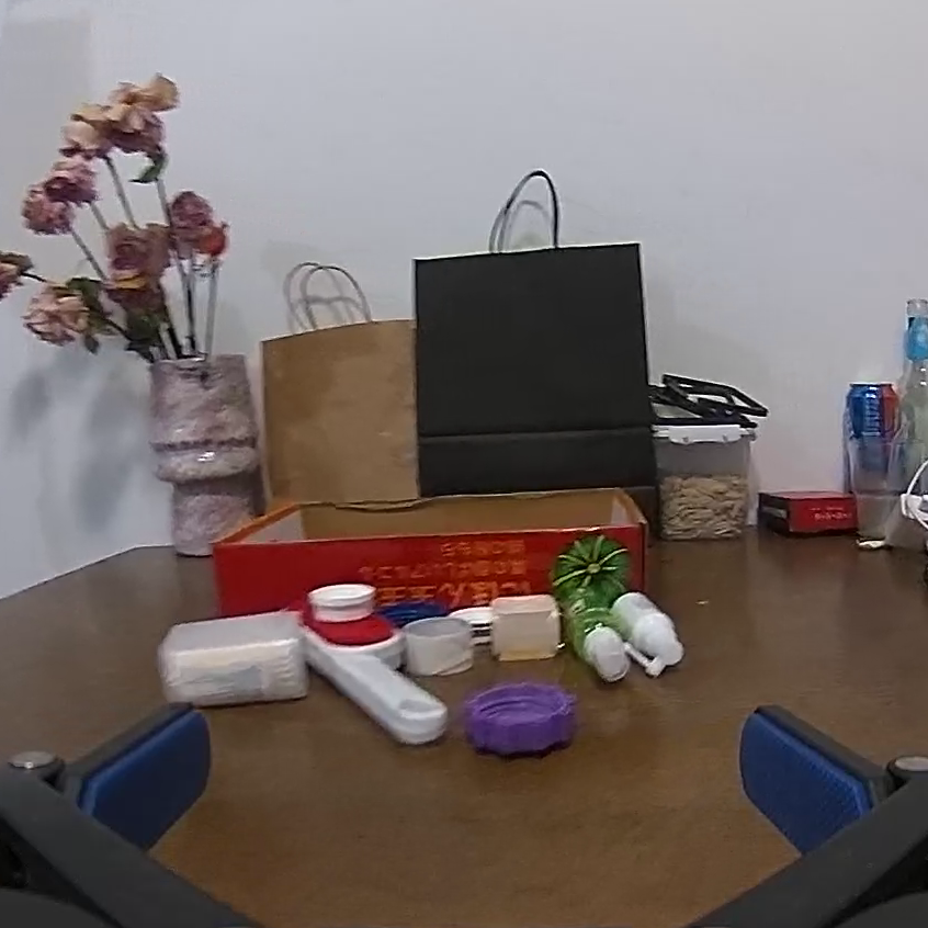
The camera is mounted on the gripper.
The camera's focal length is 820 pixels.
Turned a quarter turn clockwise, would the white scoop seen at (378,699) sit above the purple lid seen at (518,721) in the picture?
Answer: yes
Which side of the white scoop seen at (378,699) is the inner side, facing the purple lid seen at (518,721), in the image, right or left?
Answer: right
